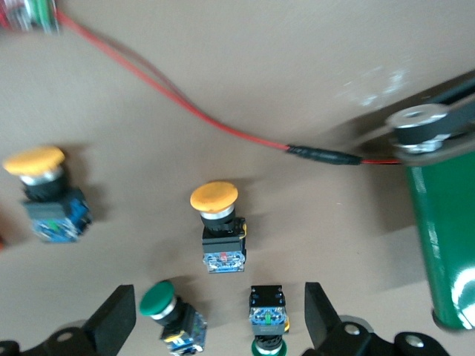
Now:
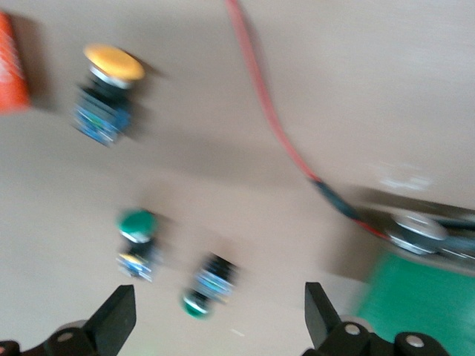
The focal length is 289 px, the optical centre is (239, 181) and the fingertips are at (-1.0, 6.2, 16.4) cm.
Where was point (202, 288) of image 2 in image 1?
[261, 329]
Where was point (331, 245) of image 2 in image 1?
[358, 203]
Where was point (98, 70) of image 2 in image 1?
[23, 176]
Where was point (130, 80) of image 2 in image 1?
[55, 167]
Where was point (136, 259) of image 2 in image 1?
[178, 336]
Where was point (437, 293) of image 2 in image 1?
out of view
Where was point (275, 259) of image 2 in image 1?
[317, 254]
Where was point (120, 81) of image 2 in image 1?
[47, 173]
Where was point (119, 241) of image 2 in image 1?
[159, 326]
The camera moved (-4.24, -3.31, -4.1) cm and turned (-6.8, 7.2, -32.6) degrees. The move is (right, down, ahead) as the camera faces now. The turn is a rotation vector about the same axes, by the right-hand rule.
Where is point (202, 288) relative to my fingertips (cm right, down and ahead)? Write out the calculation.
In image 1: (261, 329)
Lens distortion: small
Without the rotation = (261, 329) rotated by (6.8, -7.2, 32.6) degrees = (155, 271)
Shift in x = 155 - 202 = -47 px
Pixels from centre = 155 - 239 = -84 px
Depth = (focal length * move right - pixels from centre * move ahead) / shift = (289 * (-4.24) - (-84) * (-4.1)) / (-47) = (-1225.36 - 344.4) / (-47) = -1569.76 / (-47) = 33.4 cm
Right of the camera ≈ -4.4 cm
Down from the camera ≈ 12.5 cm
From the fingertips = (right, down, depth) - fingertips = (-4.4, 12.5, 33.4) - (-1.0, 6.2, 16.4) = (-3.4, 6.3, 17.0) cm
Between the fingers? no
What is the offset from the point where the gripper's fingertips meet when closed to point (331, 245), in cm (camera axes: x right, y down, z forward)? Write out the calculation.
In image 1: (358, 203)
Lens distortion: small
Without the rotation = (358, 203) rotated by (6.8, -7.2, 32.6) degrees = (299, 218)
Shift in x = 299 - 331 = -32 px
Pixels from centre = 299 - 239 = 60 px
Depth = (focal length * move right - pixels from centre * move ahead) / shift = (289 * (-4.24) - 60 * (-4.1)) / (-32) = (-1225.36 - (-246)) / (-32) = -979.36 / (-32) = 30.6 cm
Right of the camera = (x - centre x) * depth / focal length = (331 - 239) * 30.6 / 289 = 9.7 cm
Down from the camera = (y - centre y) * depth / focal length = (245 - 181) * 30.6 / 289 = 6.8 cm
From the fingertips = (right, down, depth) - fingertips = (9.7, 6.8, 30.6) - (-1.0, 6.2, 16.4) = (10.7, 0.6, 14.2) cm
Between the fingers? no
